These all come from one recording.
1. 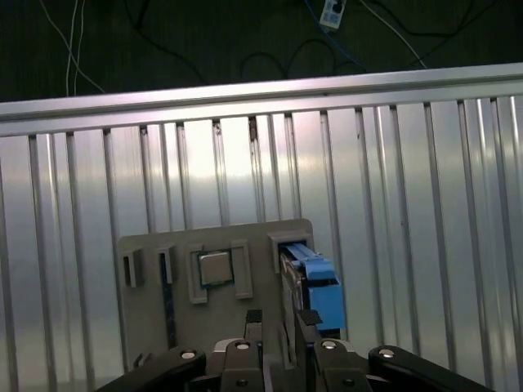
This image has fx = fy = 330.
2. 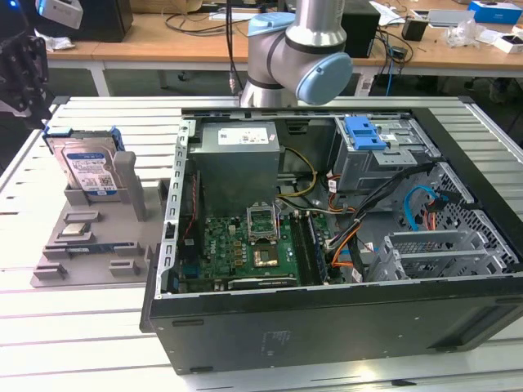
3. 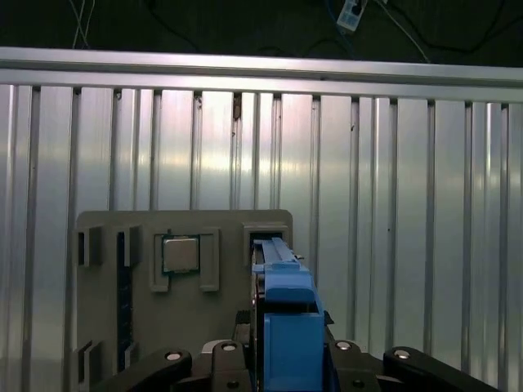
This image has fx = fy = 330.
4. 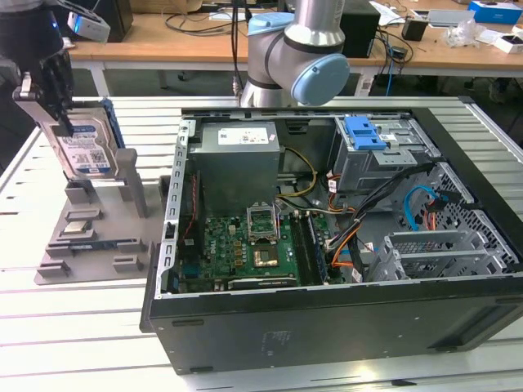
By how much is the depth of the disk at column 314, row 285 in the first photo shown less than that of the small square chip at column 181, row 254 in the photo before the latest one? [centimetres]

10.4 cm

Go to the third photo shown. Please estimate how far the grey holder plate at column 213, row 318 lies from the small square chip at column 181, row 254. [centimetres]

roughly 7.0 cm

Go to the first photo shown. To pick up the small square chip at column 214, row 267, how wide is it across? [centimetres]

roughly 3.1 cm

